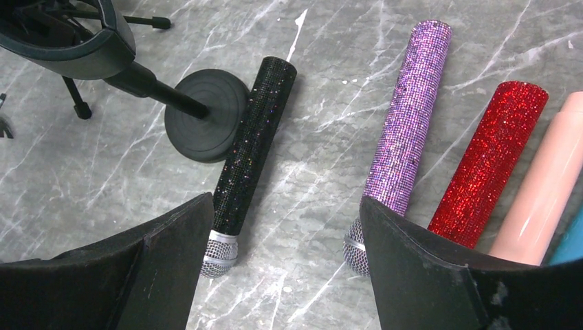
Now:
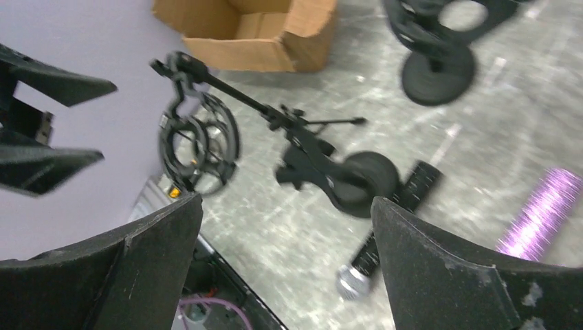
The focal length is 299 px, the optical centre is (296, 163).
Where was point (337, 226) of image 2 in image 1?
[186, 183]
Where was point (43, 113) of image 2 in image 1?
out of view
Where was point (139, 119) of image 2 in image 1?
out of view
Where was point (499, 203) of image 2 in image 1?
[371, 91]
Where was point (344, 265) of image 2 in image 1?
hidden
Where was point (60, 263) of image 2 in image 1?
on the gripper
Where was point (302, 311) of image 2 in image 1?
hidden
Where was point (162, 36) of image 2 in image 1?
out of view
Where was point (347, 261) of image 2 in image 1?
hidden
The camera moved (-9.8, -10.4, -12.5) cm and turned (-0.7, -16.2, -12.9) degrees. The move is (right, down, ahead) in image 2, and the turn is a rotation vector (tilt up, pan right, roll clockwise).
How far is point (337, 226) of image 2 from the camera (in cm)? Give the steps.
Same point in image 1: (186, 183)
Lens distortion: small
Without the rotation = (186, 183) rotated by (0.7, 16.2, 12.9) degrees = (273, 164)
Disparity in x = 273 - 337 = -64 px
Pixels from centre = 273 - 296 = -23 px
Depth = (focal length * move right - pixels from centre * move ahead) / disparity = (299 * (-9.8) - (-23) * (-12.5)) / (-64) = (-2930.2 - 287.5) / (-64) = -3217.7 / (-64) = 50.3 cm
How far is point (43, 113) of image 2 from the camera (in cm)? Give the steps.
Same point in image 1: out of view, so can't triangulate
Depth by eye ~ 34.5 cm
